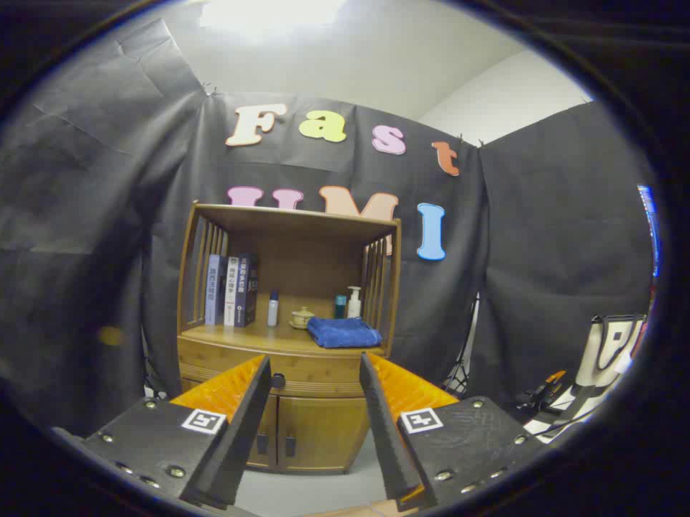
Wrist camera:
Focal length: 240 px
So how far away from us is the wooden cabinet at (287, 345) in this picture? (in cm) Roughly is fine. Write numbers in words.
=> fifty-seven centimetres
So how far away from us is the folded blue towel at (344, 332) in this picture? (in cm) Roughly is fine. Write numbers in words.
=> sixty centimetres
So how far away from us is the white pump bottle at (354, 302) in this picture? (in cm) Roughly is fine. Write numbers in words.
=> eighty-four centimetres
So how far away from us is the small cup at (302, 317) in this picture? (in cm) Roughly is fine. Write numbers in words.
=> seventy-seven centimetres
So how far away from us is the slim white bottle at (273, 309) in this picture? (in cm) Roughly is fine. Write numbers in words.
=> seventy-seven centimetres
